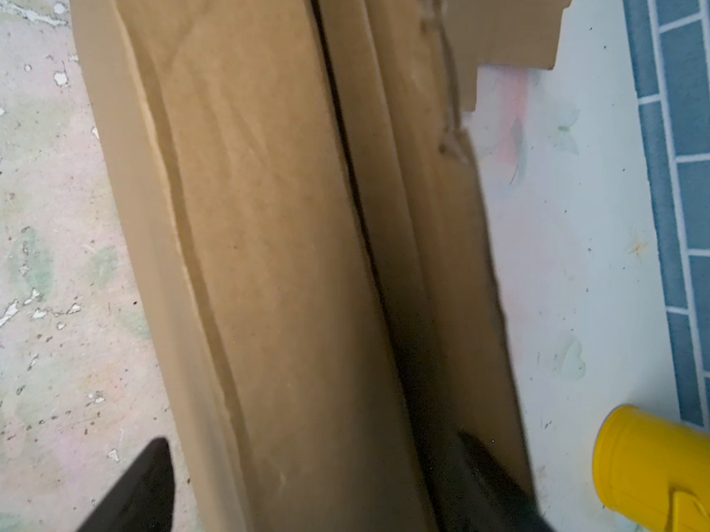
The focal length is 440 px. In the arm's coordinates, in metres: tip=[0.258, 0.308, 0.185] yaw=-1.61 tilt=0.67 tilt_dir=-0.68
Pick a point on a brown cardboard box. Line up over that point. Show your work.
Brown cardboard box: at (295, 174)
Going straight down, the gripper lands at: (292, 452)
Gap right in the image ~ 0.001 m
Gap up in the image ~ 0.059 m
Image right, in the arm's axes = (cos(yaw), sin(yaw)) = (cos(-1.61), sin(-1.61)) = (-0.039, -0.999)
Image up, in the arm's axes = (-sin(yaw), cos(yaw)) = (0.999, -0.039)
Move = gap right * image right + gap up * image up = 0.001 * (-0.039, -0.999) + 0.059 * (0.999, -0.039) = (0.059, -0.003) m
Target = tip + move = (0.258, 0.308) + (0.059, -0.003) = (0.317, 0.305) m
Length of the move = sqrt(0.059**2 + (-0.003)**2) = 0.059 m
Lined up already (within 0.02 m)? 0.059 >= 0.02, so no
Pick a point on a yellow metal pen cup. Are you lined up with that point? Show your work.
Yellow metal pen cup: at (685, 482)
Going straight down, the gripper lands at: (292, 452)
Gap right in the image ~ 0.380 m
Gap up in the image ~ -0.138 m
Image right, in the arm's axes = (cos(yaw), sin(yaw)) = (cos(-1.61), sin(-1.61)) = (-0.039, -0.999)
Image up, in the arm's axes = (-sin(yaw), cos(yaw)) = (0.999, -0.039)
Move = gap right * image right + gap up * image up = 0.380 * (-0.039, -0.999) + (-0.138) * (0.999, -0.039) = (-0.153, -0.374) m
Target = tip + move = (0.258, 0.308) + (-0.153, -0.374) = (0.105, -0.066) m
Length of the move = sqrt((-0.153)**2 + (-0.374)**2) = 0.404 m
Lined up (within 0.02 m)? 0.404 >= 0.02, so no
